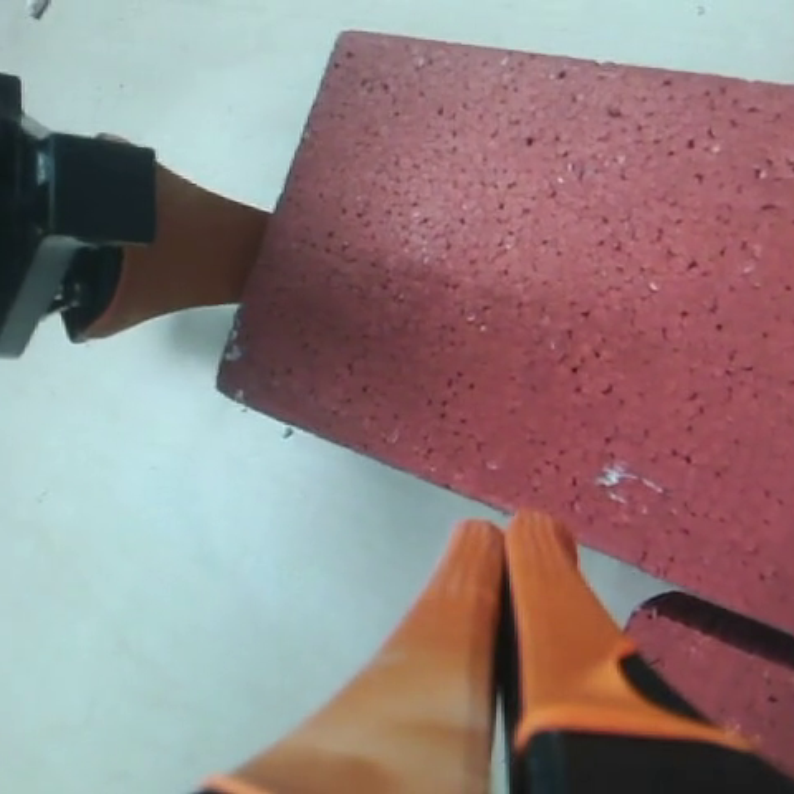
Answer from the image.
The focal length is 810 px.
What two moves in the plane perpendicular to the gripper's axis would put the TCP in line with the dark-red speckled rectangular brick near (x=715, y=321)? Give it in millimeters. Reply in plain English. In the plane normal to the approach direction, the tool must move to align with the dark-red speckled rectangular brick near (x=715, y=321) by 47 millimeters right and 17 millimeters up.
if the hand moves 100 millimeters straight ahead, does it still fall short of the dark-red speckled rectangular brick near (x=715, y=321)
Return a boolean. False
